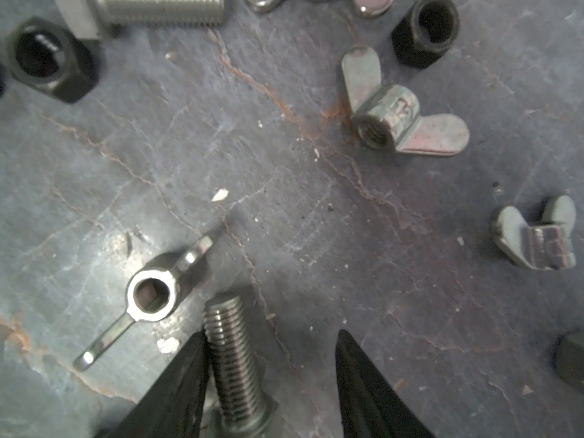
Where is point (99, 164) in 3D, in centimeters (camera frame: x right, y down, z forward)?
(-7.3, -1.9, 8.6)

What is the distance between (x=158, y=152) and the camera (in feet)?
0.296

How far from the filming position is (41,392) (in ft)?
0.289

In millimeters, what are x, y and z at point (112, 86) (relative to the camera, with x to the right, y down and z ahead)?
(-68, -47, 86)

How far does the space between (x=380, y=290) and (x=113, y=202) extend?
11.4 cm

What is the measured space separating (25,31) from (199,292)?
0.100 metres

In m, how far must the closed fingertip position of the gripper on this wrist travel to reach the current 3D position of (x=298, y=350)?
0.016

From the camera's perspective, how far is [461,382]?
0.401 ft

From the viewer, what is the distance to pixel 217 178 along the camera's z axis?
9.5 cm

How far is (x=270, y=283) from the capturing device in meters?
0.102

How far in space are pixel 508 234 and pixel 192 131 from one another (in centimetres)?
12.9

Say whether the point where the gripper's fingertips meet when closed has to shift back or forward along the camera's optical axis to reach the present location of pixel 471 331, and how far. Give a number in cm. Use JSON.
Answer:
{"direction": "forward", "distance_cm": 2.6}

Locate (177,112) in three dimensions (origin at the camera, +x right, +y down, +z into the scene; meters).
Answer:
(-0.045, -0.039, 0.091)

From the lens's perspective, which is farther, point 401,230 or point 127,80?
point 401,230

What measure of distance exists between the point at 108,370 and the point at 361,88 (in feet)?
0.467

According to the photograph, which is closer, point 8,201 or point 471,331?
point 8,201

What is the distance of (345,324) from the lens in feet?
0.360

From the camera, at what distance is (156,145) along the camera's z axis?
90 millimetres

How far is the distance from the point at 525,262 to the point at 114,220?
0.163 meters

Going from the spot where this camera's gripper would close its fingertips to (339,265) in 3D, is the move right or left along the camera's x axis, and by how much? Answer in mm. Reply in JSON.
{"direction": "right", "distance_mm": 29}

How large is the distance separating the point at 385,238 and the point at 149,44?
0.120 meters

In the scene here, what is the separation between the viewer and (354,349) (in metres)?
0.085

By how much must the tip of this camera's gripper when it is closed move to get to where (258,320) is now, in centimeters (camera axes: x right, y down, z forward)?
(-0.5, -0.8, 0.7)

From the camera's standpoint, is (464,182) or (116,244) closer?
(116,244)

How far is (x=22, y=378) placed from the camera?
86 millimetres
